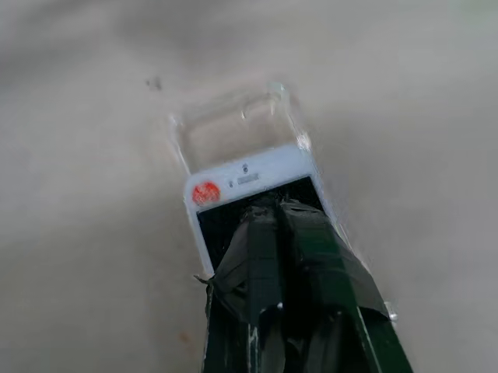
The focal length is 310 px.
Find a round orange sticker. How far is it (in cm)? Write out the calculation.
Pixel: (206, 192)
Opposite edges: (192, 196), (218, 189)
Span in pixels = √((218 − 192)² + (196 − 189)²) = 27 px
Physical span ≈ 1.1 cm
Depth = focal length × physical span / span in pixels = 310 × 1.1 / 27 = 12.6 cm
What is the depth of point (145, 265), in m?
0.127
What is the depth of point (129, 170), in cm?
13.9
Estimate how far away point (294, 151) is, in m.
0.131
